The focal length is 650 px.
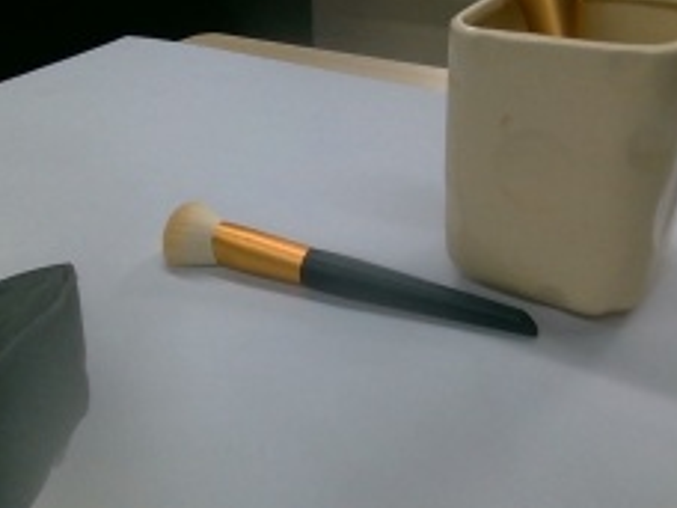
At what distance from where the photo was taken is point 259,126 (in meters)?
0.439

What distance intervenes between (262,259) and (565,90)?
0.142 metres

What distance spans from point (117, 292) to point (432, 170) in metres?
0.183

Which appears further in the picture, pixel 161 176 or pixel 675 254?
pixel 161 176

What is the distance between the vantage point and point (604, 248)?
229 millimetres

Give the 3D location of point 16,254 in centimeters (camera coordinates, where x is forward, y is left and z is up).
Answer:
(32.6, 16.4, 0.0)

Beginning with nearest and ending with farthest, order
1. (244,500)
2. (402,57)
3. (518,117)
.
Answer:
(244,500), (518,117), (402,57)

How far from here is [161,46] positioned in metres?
0.614

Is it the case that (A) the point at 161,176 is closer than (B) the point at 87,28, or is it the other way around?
(A) the point at 161,176

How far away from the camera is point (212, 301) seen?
0.927ft

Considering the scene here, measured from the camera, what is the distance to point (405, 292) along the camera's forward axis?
0.862 ft

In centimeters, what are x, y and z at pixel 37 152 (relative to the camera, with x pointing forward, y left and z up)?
(42.9, 20.2, 6.8)

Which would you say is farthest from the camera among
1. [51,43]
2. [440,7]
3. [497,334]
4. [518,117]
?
[440,7]

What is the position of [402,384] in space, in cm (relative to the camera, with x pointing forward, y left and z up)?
(23.4, -2.3, -4.7)

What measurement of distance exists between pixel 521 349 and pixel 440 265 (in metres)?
0.061

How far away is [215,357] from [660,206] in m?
0.174

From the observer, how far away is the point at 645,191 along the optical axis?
0.215 m

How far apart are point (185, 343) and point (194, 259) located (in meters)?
0.049

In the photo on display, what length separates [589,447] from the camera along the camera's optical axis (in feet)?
0.676

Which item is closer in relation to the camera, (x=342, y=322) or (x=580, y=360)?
(x=580, y=360)

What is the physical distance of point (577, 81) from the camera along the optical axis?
202 mm

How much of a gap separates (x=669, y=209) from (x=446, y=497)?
0.451 feet

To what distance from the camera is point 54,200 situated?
37.1 centimetres
